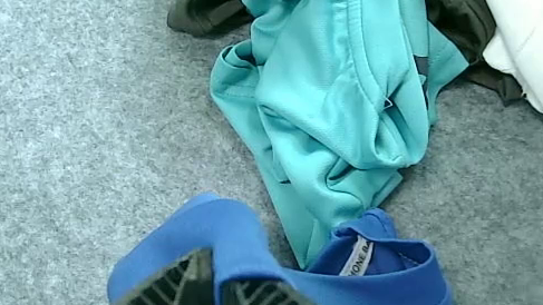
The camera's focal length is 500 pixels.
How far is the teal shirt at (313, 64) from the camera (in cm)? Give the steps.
Actual size ≈ 12.6 cm
Edge pixels: (223, 112), (425, 7)
Size in the image = √((425 - 223)² + (112 - 7)²) = 228 px
Depth = focal length × actual size / size in the image = 500 × 12.6 / 228 = 27.6 cm
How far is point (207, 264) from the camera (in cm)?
12.8
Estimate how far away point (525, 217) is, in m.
0.27
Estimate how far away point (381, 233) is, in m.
0.24
